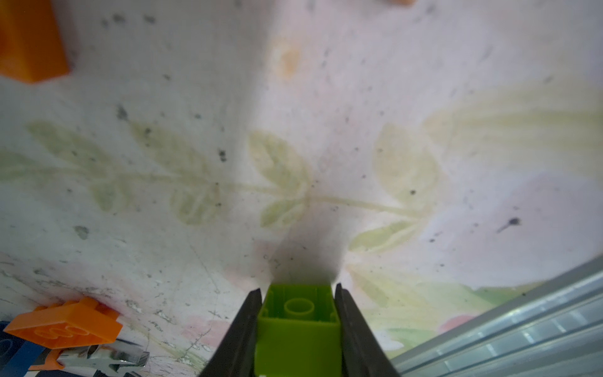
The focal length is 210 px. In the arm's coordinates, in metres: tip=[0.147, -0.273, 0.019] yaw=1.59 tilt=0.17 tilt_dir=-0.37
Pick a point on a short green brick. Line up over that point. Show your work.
Short green brick: pixel (299, 326)
Spot straight below the gripper: (297, 303)
Gap right in the picture ≈ 0.001 m
Gap up in the picture ≈ 0.012 m, ignoring height (the point only appears below the landing spot because of the viewpoint)
Picture right, in the arm's axes = (cos(yaw), sin(yaw)) = (cos(1.59), sin(1.59)) = (-0.019, 1.000)
Picture up, in the arm's axes = (-sin(yaw), cos(yaw)) = (-1.000, -0.019)
Move = gap right × picture right + gap up × picture up = 0.001 × (-0.019, 1.000) + 0.012 × (-1.000, -0.019) = (-0.012, 0.001) m
Target = tip + move = (0.147, -0.273) + (-0.012, 0.001) = (0.135, -0.272) m
Distance to move = √((-0.012)² + 0.001²) = 0.012 m
Lined up before the move (within 0.02 m)? 0.012 < 0.02, so yes
